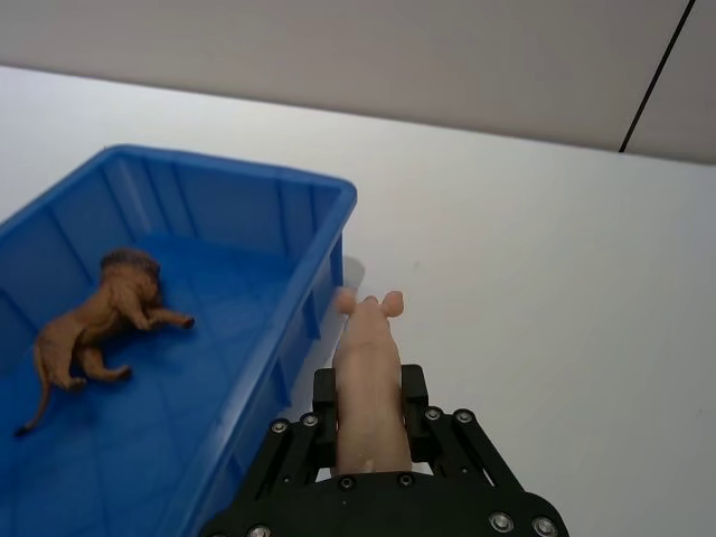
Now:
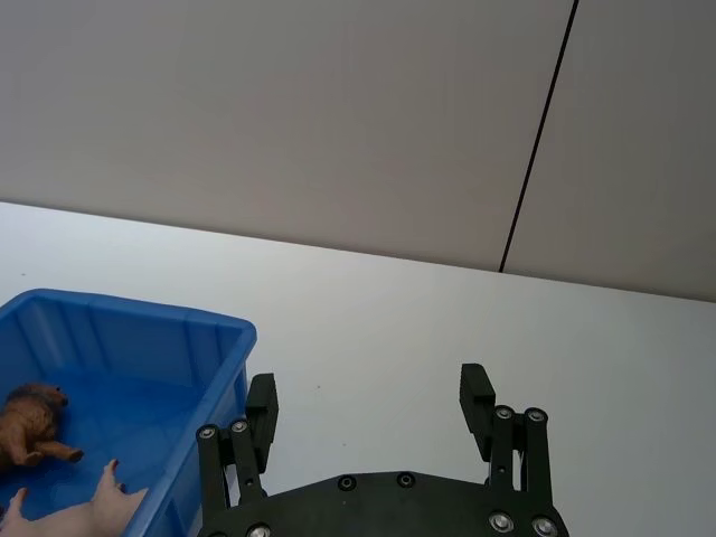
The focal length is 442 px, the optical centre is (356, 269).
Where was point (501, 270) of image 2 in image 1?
[623, 149]
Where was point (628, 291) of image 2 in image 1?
out of view
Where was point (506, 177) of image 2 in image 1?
[652, 22]
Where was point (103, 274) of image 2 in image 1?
[181, 147]
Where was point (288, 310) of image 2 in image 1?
[378, 185]
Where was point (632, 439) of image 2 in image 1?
out of view
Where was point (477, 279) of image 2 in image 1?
[593, 158]
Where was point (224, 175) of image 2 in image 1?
[303, 36]
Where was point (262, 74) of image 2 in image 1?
out of view
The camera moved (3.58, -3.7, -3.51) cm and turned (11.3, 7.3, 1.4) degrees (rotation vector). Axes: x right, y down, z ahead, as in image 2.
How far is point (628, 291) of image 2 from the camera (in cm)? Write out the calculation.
Same point in image 1: out of view, so can't triangulate
Depth ≈ 49.7 cm
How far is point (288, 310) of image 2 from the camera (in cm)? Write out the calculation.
Same point in image 1: (378, 185)
Lens distortion: small
Without the rotation = (378, 185) rotated by (-11.3, -7.3, -1.4) degrees = (321, 273)
Shift in y = 273 − 310 = -37 px
Pixels from centre = 273 − 269 = 4 px
Depth = (focal length × move down − pixels from centre × move ahead) / shift = (442 × (-3.7) − 4 × (-3.51)) / (-37) = (-1635.4 − (-14.04)) / (-37) = -1621.36 / (-37) = 43.8 cm
